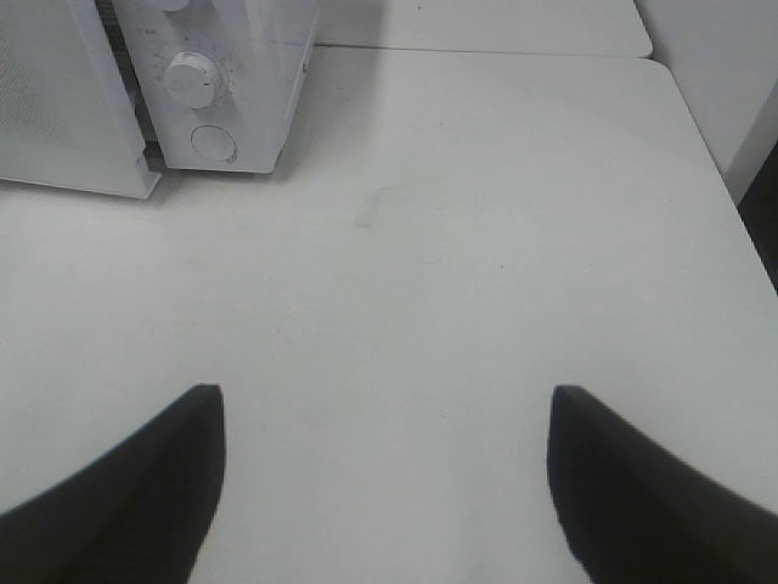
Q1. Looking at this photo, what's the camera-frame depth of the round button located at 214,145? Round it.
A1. 50 centimeters.

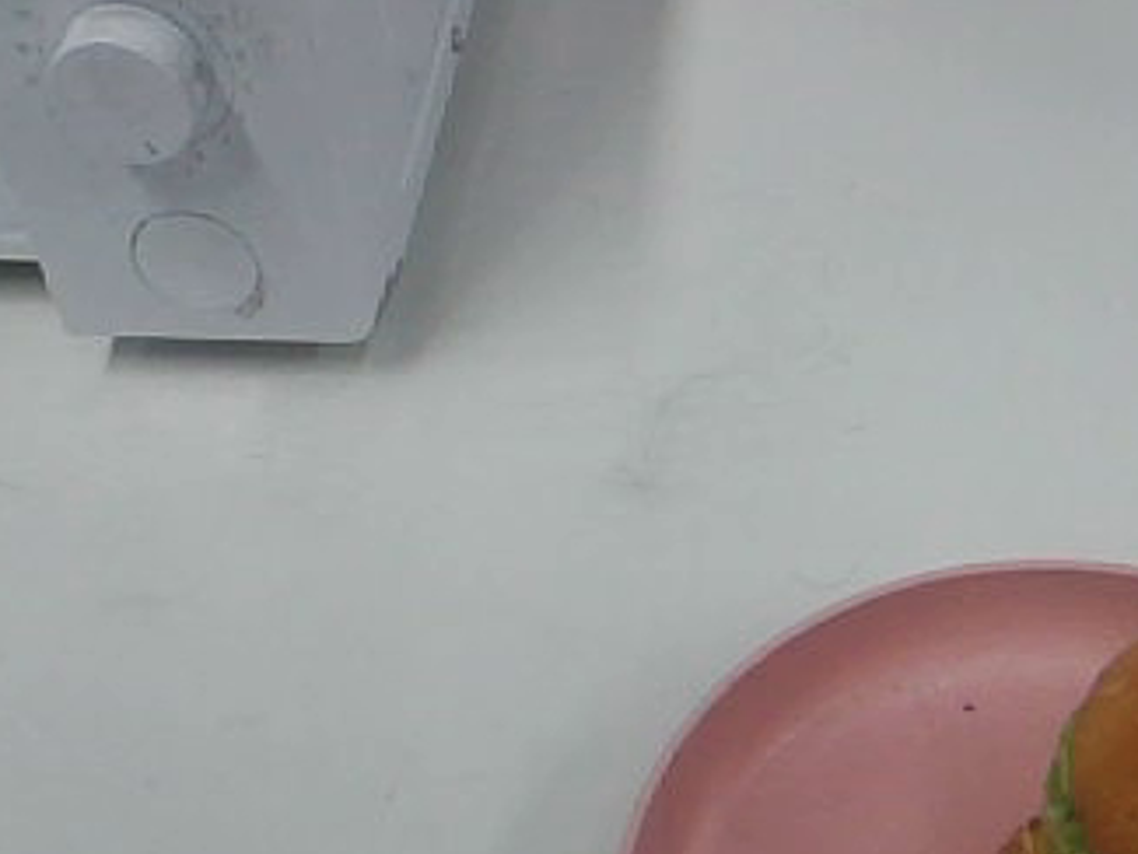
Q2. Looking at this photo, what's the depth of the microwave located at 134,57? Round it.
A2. 44 centimeters.

